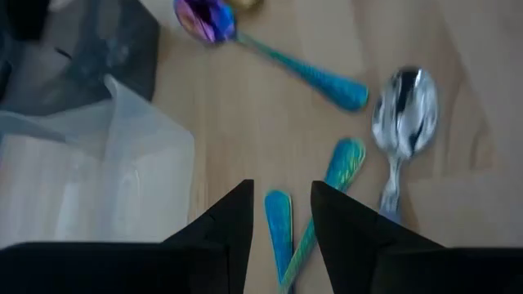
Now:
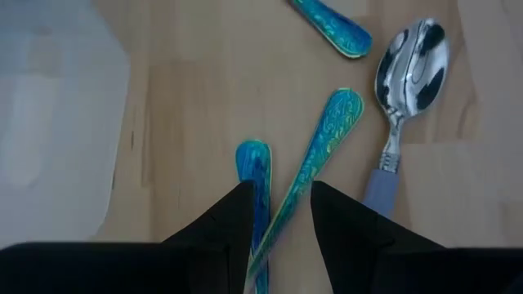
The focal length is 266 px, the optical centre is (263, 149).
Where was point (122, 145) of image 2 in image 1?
[191, 201]
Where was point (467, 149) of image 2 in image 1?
[482, 180]
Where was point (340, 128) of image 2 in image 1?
[345, 173]
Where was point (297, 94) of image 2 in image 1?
[308, 148]
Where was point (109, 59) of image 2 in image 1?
[184, 142]
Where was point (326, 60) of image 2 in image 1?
[330, 116]
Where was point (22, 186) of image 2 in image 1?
[139, 232]
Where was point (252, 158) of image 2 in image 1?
[276, 204]
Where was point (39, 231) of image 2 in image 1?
hidden
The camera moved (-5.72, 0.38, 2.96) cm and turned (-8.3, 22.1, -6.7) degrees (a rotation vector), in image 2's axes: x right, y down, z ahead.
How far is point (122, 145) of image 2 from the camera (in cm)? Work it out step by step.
Same point in image 1: (191, 201)
Lens distortion: small
Corrected for the turn = (191, 201) rotated by (8.3, -22.1, 6.7) degrees = (59, 151)
Shift in x = 59 - 122 = -63 px
Pixels from centre = 59 - 263 = -204 px
Depth = (focal length * move right - pixels from centre * move ahead) / shift = (266 * (-5.72) - (-204) * 2.96) / (-63) = (-1521.52 - (-603.84)) / (-63) = -917.68 / (-63) = 14.6 cm
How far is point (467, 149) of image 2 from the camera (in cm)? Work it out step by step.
Same point in image 1: (482, 180)
Lens distortion: small
Corrected for the turn = (482, 180) rotated by (8.3, -22.1, 6.7) degrees = (343, 154)
Shift in x = 343 - 467 = -124 px
Pixels from centre = 343 - 263 = 80 px
Depth = (focal length * move right - pixels from centre * move ahead) / shift = (266 * (-5.72) - 80 * 2.96) / (-124) = (-1521.52 - 236.8) / (-124) = -1758.32 / (-124) = 14.2 cm
